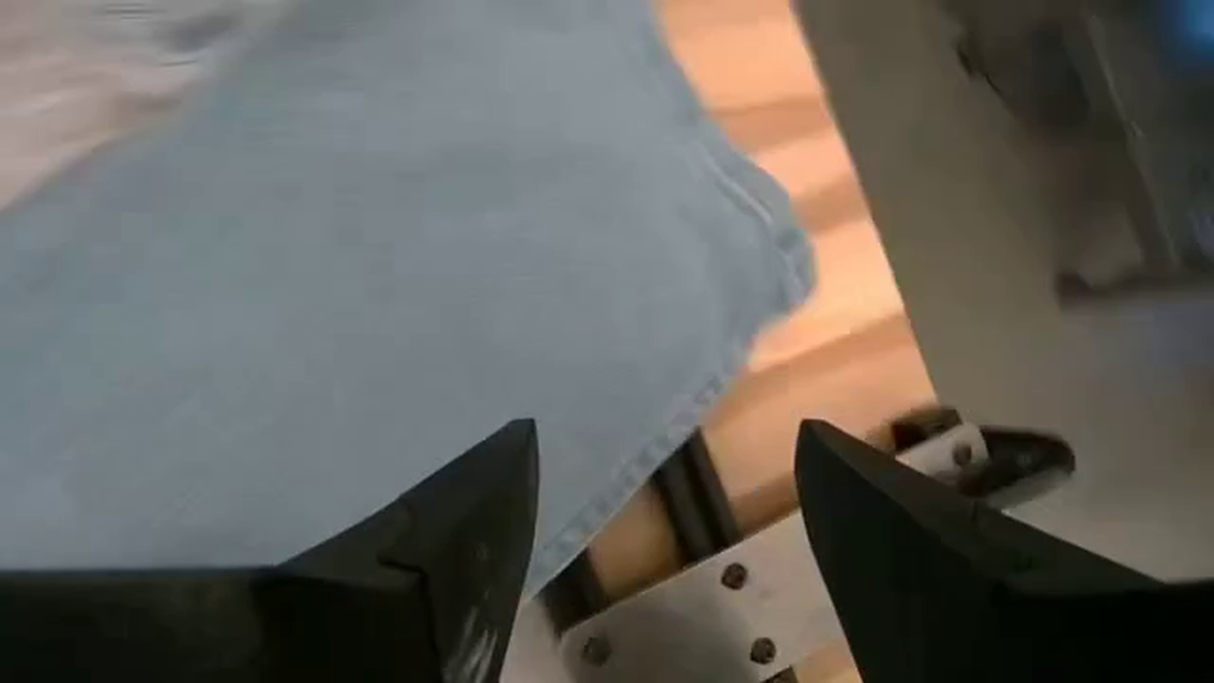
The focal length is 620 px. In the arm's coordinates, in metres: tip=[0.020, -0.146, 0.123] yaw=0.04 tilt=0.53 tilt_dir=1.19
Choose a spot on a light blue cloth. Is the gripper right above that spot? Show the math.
Light blue cloth: at (441, 236)
Going straight down, the gripper lands at: (561, 433)
Gap right in the image ≈ -0.046 m
Gap up in the image ≈ 0.071 m
Image right, in the arm's axes = (cos(yaw), sin(yaw)) = (cos(0.04), sin(0.04)) = (0.999, 0.040)
Image up, in the arm's axes = (-sin(yaw), cos(yaw)) = (-0.040, 0.999)
Move = gap right × image right + gap up × image up = -0.046 × (0.999, 0.040) + 0.071 × (-0.040, 0.999) = (-0.049, 0.069) m
New position = tip + move = (0.020, -0.146) + (-0.049, 0.069) = (-0.029, -0.077) m
Distance to move = √((-0.049)² + 0.069²) = 0.085 m
Lined up (within 0.02 m)? 0.085 ≥ 0.02, so no
